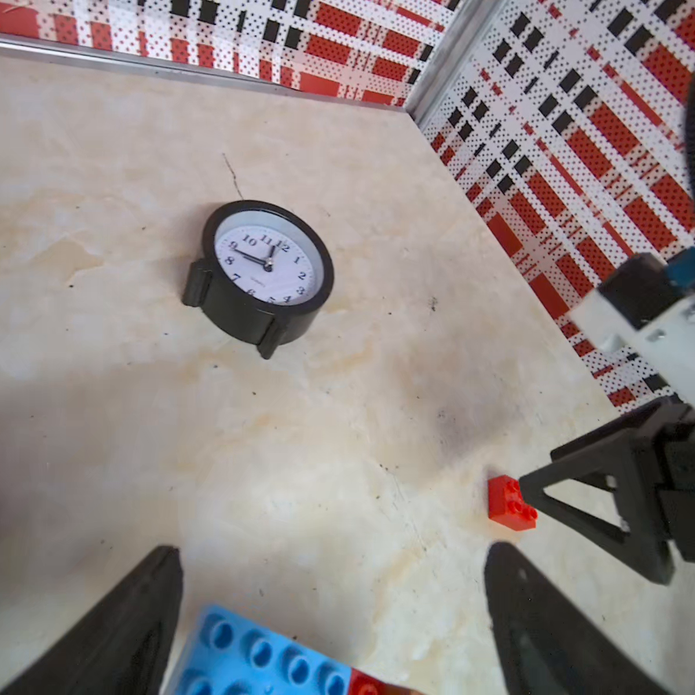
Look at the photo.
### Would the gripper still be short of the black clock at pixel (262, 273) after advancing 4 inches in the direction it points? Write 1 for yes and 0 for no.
1

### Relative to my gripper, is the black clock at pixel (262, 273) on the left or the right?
Hmm, left.

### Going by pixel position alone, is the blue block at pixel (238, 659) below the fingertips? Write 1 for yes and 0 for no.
1.

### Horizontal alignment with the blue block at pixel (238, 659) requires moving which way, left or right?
Hmm, left.

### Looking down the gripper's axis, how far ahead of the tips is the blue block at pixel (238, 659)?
16 millimetres forward.

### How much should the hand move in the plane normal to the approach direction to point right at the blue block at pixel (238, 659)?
The gripper should go 34 millimetres left and 73 millimetres down.

